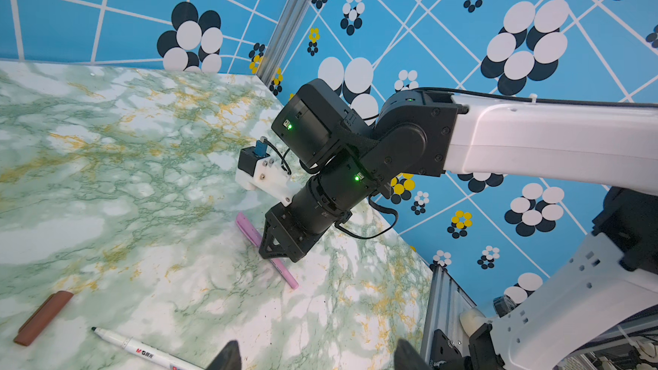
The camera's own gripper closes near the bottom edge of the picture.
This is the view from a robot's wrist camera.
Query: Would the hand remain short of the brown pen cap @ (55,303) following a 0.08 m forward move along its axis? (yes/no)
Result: Yes.
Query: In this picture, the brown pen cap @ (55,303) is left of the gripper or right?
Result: left
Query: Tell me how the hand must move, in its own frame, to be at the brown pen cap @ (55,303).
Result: 0.223 m left, 0.078 m down and 0.100 m forward.
